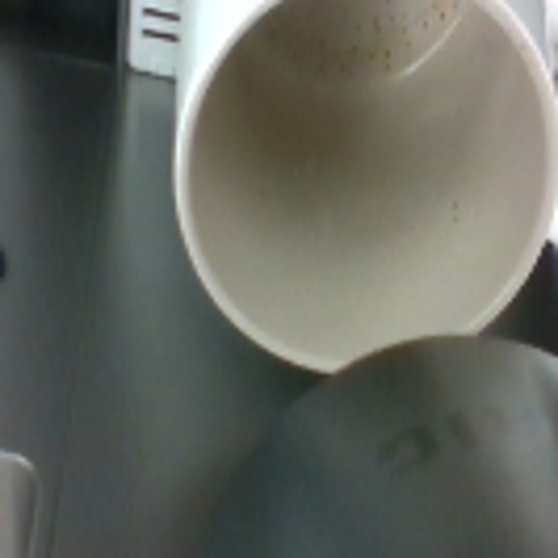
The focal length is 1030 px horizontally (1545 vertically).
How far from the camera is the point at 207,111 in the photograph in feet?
0.91

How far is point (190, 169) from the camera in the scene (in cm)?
25.5

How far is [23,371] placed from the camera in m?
0.28

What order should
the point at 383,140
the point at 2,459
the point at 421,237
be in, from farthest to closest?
the point at 383,140
the point at 421,237
the point at 2,459

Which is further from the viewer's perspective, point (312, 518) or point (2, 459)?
point (2, 459)

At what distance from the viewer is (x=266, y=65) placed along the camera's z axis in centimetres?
32.9

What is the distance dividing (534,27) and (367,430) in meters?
0.12

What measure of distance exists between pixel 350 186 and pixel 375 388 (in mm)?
168

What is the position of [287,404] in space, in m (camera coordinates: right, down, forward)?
(0.002, 0.023, 0.287)

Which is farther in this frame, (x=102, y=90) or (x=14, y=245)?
(x=102, y=90)

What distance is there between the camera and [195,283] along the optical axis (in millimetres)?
305

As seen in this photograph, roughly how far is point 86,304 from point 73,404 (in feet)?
0.08

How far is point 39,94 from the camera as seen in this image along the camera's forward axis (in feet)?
1.11

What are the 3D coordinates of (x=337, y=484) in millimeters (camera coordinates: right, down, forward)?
(8, 18, 136)

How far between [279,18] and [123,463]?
112 mm

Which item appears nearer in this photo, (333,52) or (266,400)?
(266,400)

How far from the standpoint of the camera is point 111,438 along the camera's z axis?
0.27 m

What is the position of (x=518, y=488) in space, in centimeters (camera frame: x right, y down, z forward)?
(2.8, 1.6, 12.1)

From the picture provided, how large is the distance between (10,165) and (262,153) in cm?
7.8

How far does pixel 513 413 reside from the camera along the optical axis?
0.450ft

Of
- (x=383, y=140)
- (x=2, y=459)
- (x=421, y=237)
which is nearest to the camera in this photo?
(x=2, y=459)

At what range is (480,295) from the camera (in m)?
0.28
